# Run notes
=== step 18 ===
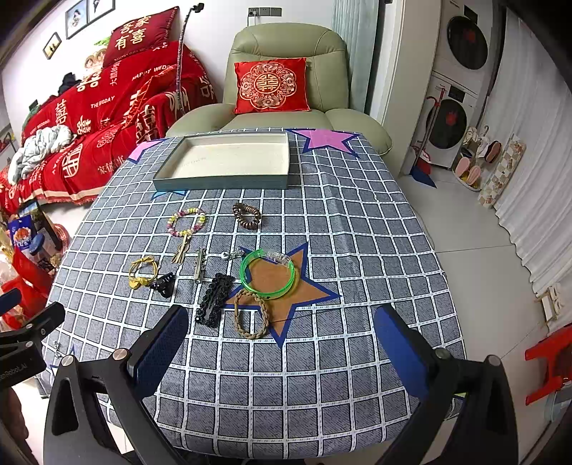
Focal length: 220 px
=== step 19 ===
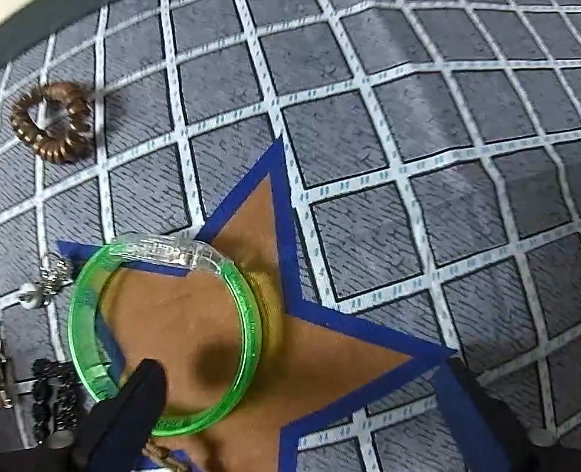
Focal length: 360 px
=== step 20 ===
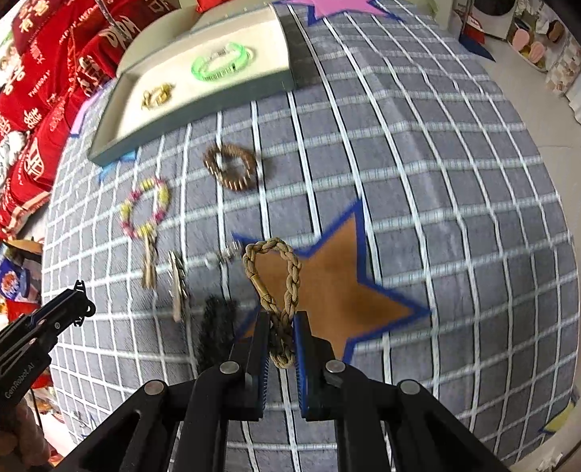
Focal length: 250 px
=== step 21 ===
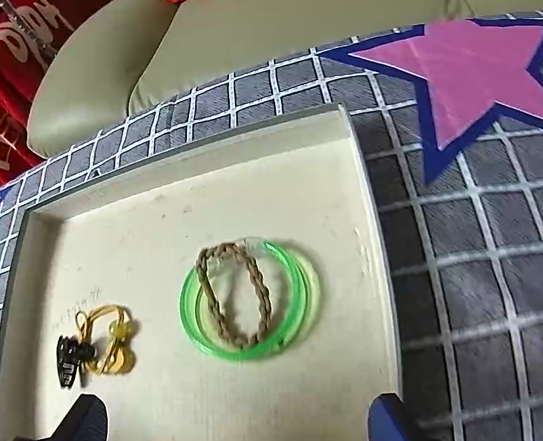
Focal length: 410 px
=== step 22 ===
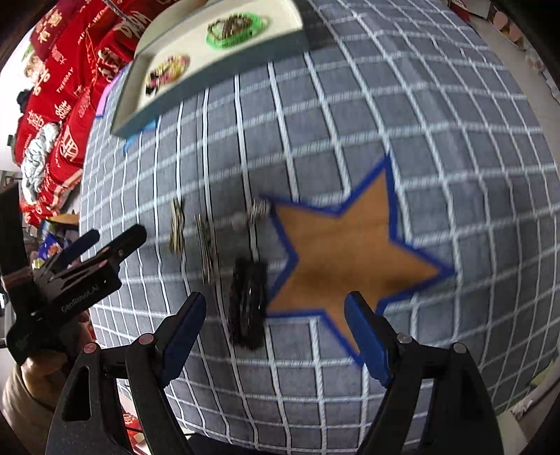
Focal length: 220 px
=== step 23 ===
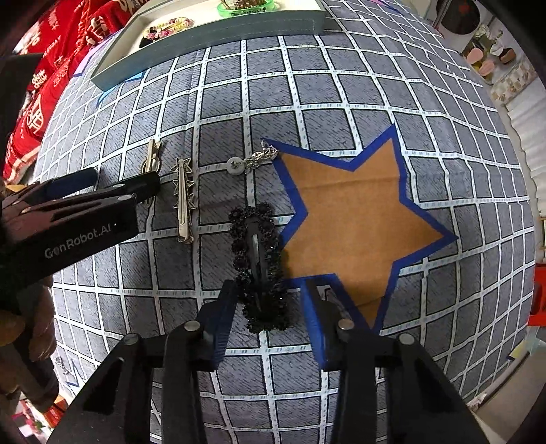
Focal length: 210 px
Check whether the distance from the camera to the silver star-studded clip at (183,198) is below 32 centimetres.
Yep.

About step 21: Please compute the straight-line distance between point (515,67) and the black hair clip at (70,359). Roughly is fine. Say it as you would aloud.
Forty-one centimetres.

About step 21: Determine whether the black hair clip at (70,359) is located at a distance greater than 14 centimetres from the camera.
Yep.

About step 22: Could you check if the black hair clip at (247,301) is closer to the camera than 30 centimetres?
Yep.

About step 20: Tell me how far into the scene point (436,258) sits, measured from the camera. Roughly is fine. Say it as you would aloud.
Sixteen centimetres.

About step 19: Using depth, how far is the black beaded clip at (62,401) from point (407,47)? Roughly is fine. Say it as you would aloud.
Twenty-two centimetres.

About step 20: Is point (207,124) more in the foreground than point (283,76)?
Nope.

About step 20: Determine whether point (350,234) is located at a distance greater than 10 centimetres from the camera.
Yep.

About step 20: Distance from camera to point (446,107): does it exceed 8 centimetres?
Yep.

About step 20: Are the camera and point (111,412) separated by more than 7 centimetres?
Yep.

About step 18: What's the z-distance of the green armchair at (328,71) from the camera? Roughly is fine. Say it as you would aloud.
Ninety-nine centimetres.

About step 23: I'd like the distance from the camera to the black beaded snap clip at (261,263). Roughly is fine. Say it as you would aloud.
Twelve centimetres.

